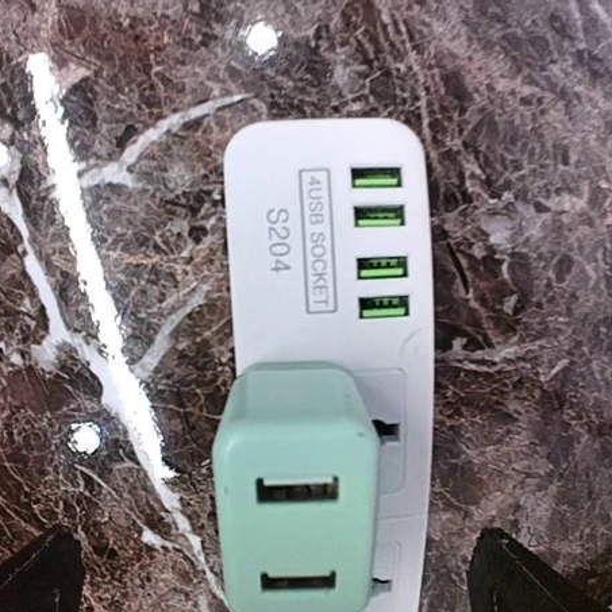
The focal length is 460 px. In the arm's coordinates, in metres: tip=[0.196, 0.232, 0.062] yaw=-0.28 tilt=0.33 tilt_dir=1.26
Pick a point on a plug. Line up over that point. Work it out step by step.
Plug: pixel (296, 493)
Spot straight below the gripper: (278, 560)
Error right in the picture ~ 0.002 m
Error up in the picture ~ 0.029 m
Picture right, in the arm's axes = (cos(yaw), sin(yaw)) = (cos(-0.28), sin(-0.28)) = (0.961, -0.276)
Picture up, in the arm's axes = (-sin(yaw), cos(yaw)) = (0.276, 0.961)
Move = error right * picture right + error up * picture up = 0.002 * (0.961, -0.276) + 0.029 * (0.276, 0.961) = (0.010, 0.027) m
Goal = tip + move = (0.196, 0.232) + (0.010, 0.027) = (0.206, 0.259) m
Distance to move = sqrt(0.010**2 + 0.027**2) = 0.029 m
Lined up before the move (within 0.02 m)? 0.029 >= 0.02, so no
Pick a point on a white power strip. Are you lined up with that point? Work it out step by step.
White power strip: pixel (323, 201)
Spot straight below the gripper: (278, 560)
Error right in the picture ~ 0.011 m
Error up in the picture ~ 0.079 m
Picture right, in the arm's axes = (cos(yaw), sin(yaw)) = (cos(-0.28), sin(-0.28)) = (0.961, -0.276)
Picture up, in the arm's axes = (-sin(yaw), cos(yaw)) = (0.276, 0.961)
Move = error right * picture right + error up * picture up = 0.011 * (0.961, -0.276) + 0.079 * (0.276, 0.961) = (0.032, 0.073) m
Goal = tip + move = (0.196, 0.232) + (0.032, 0.073) = (0.228, 0.305) m
Distance to move = sqrt(0.032**2 + 0.073**2) = 0.080 m
Lined up (within 0.02 m)? 0.080 >= 0.02, so no
